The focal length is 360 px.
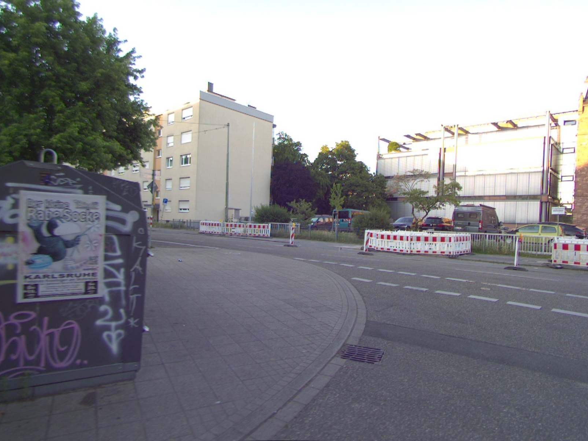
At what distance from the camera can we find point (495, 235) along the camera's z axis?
21051 millimetres

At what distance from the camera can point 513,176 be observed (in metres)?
52.7

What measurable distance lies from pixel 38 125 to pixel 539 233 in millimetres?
25076

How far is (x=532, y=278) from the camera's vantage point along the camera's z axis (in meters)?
10.1

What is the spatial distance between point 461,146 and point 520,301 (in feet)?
187

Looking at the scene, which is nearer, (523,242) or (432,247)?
(432,247)

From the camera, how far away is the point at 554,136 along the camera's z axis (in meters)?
53.8

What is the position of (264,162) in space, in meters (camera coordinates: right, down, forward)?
(-4.21, -7.96, 51.46)

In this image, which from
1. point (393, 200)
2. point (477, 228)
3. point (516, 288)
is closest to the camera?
point (516, 288)

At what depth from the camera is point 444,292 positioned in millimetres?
7414

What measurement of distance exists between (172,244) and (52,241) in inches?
525

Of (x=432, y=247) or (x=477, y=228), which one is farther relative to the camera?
(x=477, y=228)

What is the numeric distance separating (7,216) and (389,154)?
2635 inches

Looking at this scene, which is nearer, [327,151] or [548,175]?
[548,175]

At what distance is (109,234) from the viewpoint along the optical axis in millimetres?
3050

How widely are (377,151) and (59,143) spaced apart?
59649 mm

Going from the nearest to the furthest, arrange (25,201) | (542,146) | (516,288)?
(25,201)
(516,288)
(542,146)

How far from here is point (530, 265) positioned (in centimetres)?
1499

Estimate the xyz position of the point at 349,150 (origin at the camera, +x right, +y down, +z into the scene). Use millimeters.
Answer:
(10162, -12361, 66471)

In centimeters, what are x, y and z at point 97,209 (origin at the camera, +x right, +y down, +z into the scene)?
(-164, -9, 298)

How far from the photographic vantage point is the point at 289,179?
5153 centimetres

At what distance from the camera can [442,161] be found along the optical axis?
60.1m

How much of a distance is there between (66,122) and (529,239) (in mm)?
26242
